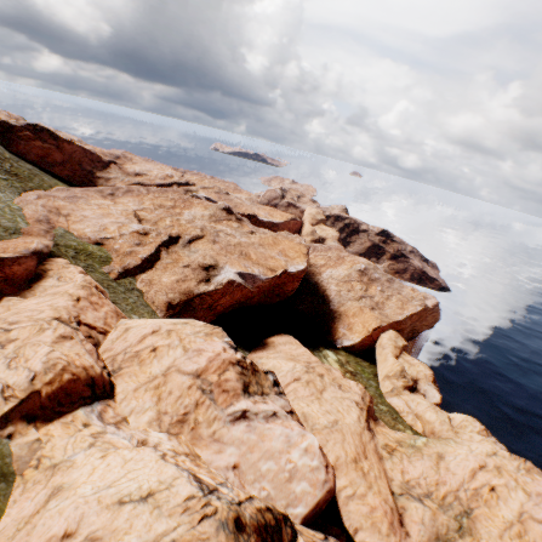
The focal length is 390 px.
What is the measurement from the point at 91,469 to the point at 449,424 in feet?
127

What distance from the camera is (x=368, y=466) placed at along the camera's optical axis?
27.5 metres

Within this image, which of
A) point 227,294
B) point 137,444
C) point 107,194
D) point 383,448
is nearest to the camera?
point 137,444

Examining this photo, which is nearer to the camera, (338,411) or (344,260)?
(338,411)

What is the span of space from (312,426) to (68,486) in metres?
18.4

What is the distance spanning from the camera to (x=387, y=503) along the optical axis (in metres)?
25.7

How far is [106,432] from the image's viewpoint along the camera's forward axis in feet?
62.4

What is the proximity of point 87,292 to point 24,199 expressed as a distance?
80.1 ft

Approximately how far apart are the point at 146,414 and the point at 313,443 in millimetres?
9808

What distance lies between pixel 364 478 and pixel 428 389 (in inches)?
1034

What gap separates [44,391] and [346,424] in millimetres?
22021

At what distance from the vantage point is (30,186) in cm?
5287

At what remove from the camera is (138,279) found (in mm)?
41585

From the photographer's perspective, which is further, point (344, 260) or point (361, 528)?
point (344, 260)

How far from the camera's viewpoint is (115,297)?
120 feet

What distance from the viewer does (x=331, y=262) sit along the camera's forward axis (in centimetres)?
7458

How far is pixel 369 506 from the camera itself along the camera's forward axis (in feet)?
80.5

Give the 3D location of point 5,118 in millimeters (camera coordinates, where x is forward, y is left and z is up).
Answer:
(67507, 46897, 26740)

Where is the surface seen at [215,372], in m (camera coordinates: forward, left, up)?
(24.30, 3.60, -6.53)

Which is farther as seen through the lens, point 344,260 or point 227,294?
point 344,260

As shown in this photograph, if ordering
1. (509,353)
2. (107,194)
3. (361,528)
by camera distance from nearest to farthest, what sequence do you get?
(361,528) < (107,194) < (509,353)

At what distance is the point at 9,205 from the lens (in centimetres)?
4300

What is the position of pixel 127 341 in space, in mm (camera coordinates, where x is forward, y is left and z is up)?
(26468, 10020, -4957)
